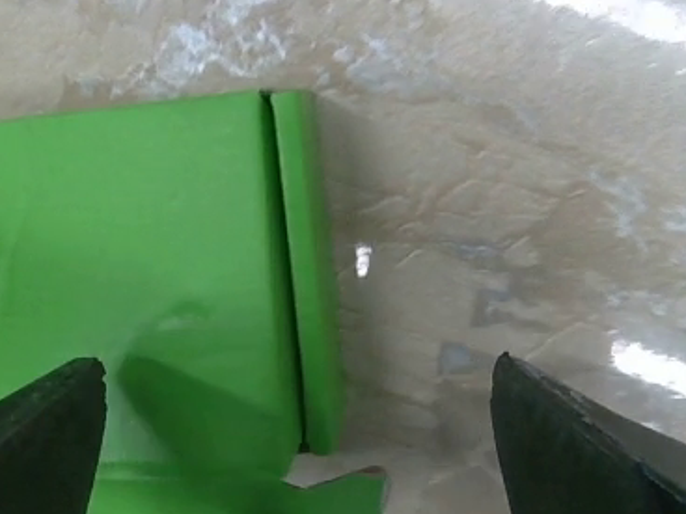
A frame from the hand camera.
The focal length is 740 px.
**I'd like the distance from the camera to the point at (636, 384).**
Close to 17.2 cm.

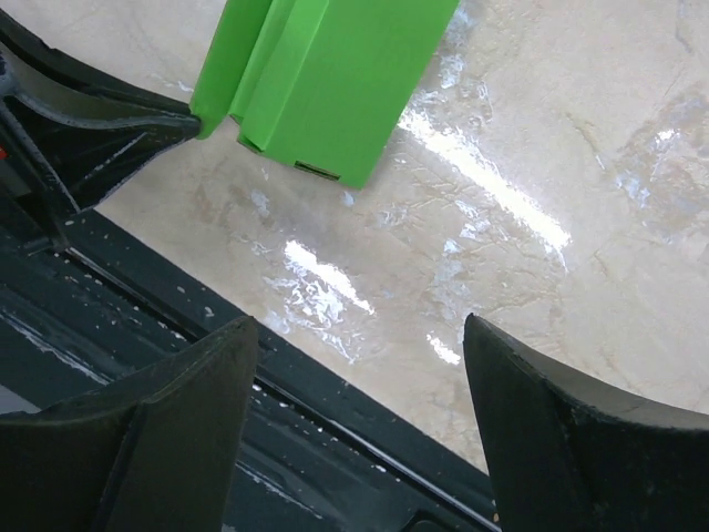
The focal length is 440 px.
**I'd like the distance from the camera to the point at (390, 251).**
Close to 30.1 cm.

